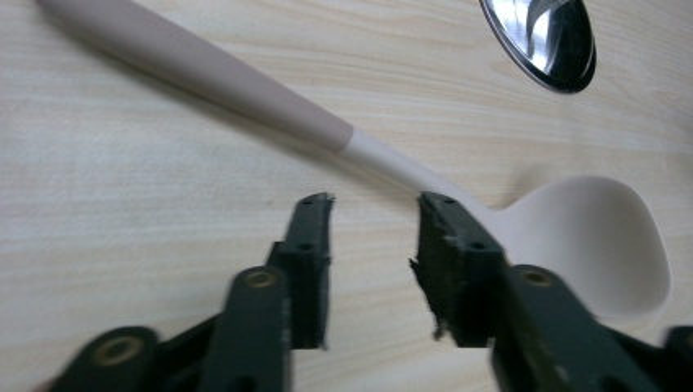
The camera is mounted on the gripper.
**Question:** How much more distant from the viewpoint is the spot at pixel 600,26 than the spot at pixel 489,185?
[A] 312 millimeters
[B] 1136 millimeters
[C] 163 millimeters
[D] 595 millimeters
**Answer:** C

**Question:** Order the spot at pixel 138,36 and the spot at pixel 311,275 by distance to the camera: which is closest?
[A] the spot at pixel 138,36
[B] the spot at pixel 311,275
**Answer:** B

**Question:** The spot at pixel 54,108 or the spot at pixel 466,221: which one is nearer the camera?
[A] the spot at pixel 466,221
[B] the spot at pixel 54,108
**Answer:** A

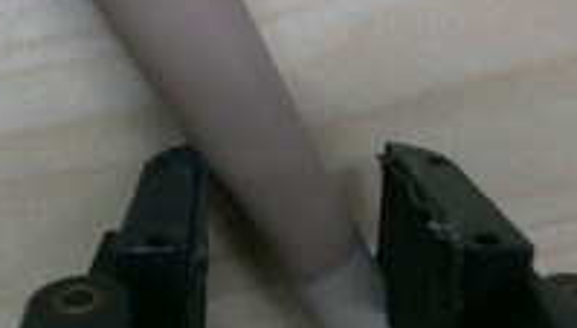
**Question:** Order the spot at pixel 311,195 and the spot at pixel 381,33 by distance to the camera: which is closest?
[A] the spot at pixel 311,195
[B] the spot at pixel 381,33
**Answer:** A

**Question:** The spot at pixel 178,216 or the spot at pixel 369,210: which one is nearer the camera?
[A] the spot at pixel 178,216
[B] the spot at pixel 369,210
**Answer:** A

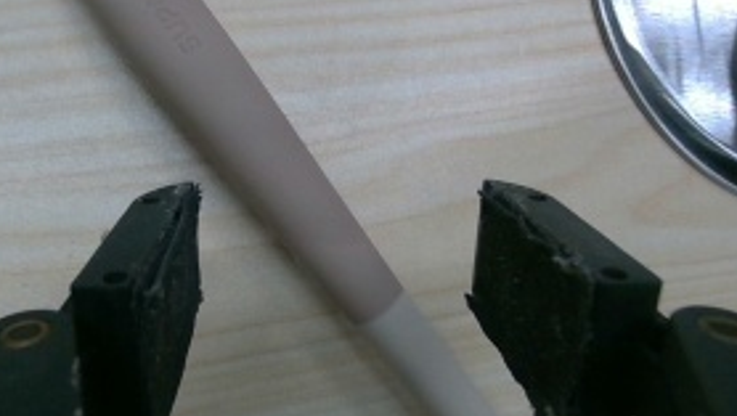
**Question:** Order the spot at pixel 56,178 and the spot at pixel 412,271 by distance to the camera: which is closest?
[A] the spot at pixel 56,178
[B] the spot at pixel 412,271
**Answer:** A

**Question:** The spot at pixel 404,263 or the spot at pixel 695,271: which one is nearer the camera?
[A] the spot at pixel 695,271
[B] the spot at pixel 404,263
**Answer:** B

